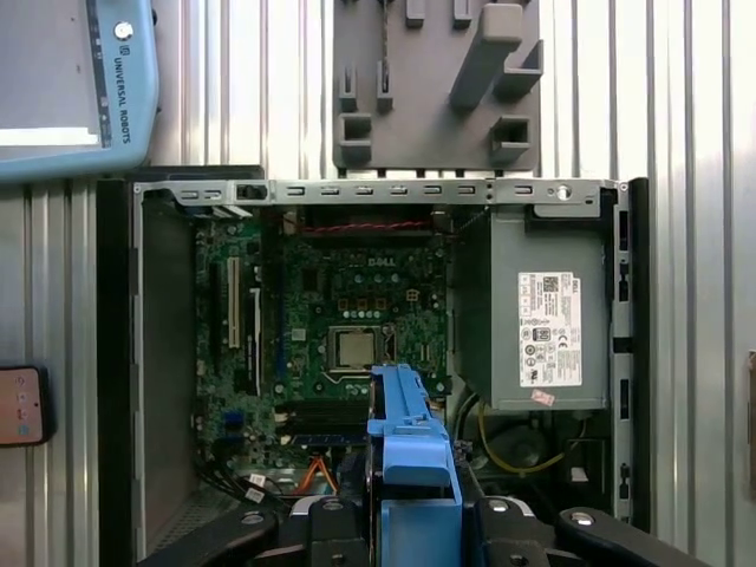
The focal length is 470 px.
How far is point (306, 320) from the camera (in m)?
0.46
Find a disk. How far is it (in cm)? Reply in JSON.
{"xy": [408, 438], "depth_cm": 13.6}
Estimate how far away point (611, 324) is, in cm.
31.2
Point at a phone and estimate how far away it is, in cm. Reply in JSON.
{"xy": [18, 403], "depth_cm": 45.4}
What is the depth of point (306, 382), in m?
0.46
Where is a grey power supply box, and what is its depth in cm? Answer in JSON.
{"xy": [538, 307], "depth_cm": 31.8}
